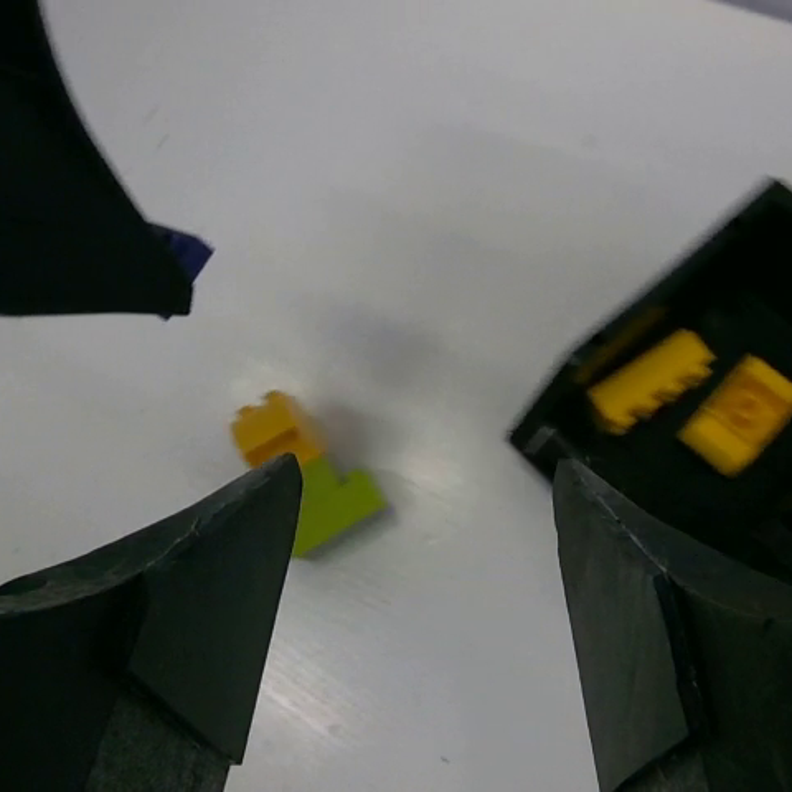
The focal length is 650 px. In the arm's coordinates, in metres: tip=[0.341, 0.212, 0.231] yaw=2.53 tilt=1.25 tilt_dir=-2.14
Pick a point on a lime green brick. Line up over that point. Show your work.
Lime green brick: at (337, 502)
Going straight down, the gripper lands at: (492, 571)
Offset right in the image: about -0.077 m
Offset up in the image: about 0.031 m
Image right, in the arm's axes = (cos(yaw), sin(yaw)) = (cos(2.53), sin(2.53)) = (-0.819, 0.574)
Image up, in the arm's axes = (-sin(yaw), cos(yaw)) = (-0.574, -0.819)
Move = offset right * image right + offset up * image up = -0.077 * (-0.819, 0.574) + 0.031 * (-0.574, -0.819) = (0.045, -0.070) m
Target = tip + move = (0.341, 0.212) + (0.045, -0.070) = (0.386, 0.142) m
Length of the move = sqrt(0.045^2 + (-0.070)^2) = 0.083 m
Lined up before moving (within 0.02 m)? 0.083 >= 0.02, so no
